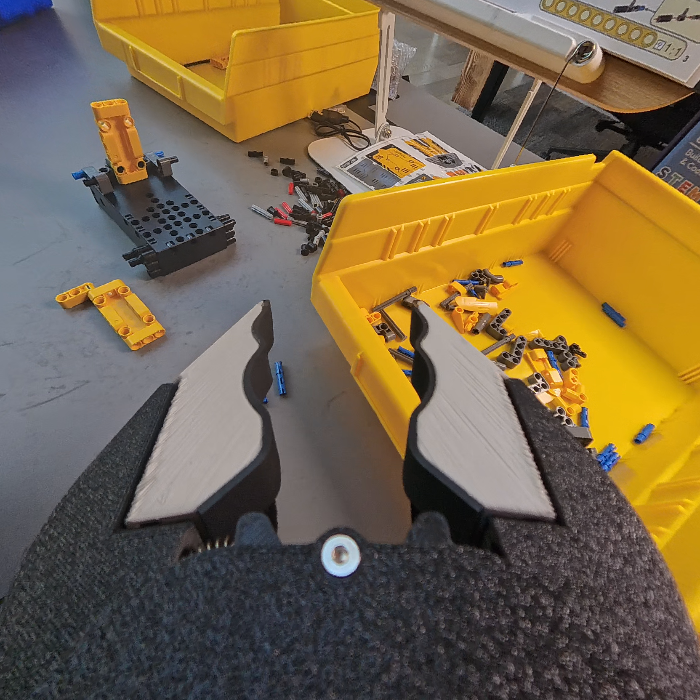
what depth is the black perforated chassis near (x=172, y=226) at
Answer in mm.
252 millimetres, roughly.
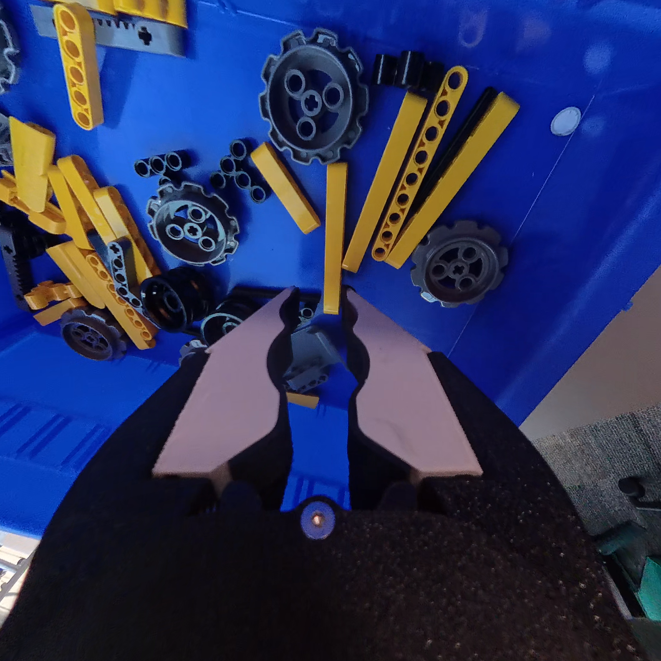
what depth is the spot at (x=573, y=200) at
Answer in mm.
108 millimetres, roughly.
